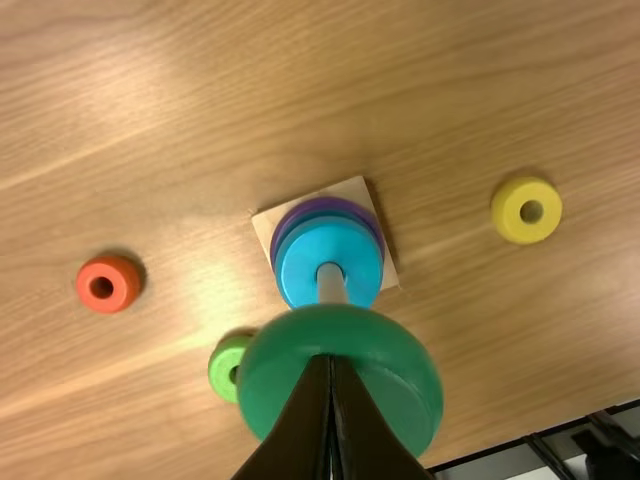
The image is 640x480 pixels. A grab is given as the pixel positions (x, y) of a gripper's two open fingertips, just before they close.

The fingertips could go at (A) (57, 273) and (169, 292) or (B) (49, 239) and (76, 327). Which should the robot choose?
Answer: A

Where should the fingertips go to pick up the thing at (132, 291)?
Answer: [[87, 245], [138, 316]]

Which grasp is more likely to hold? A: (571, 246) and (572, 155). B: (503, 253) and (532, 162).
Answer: B

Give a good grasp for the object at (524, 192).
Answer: [[505, 254], [533, 162]]

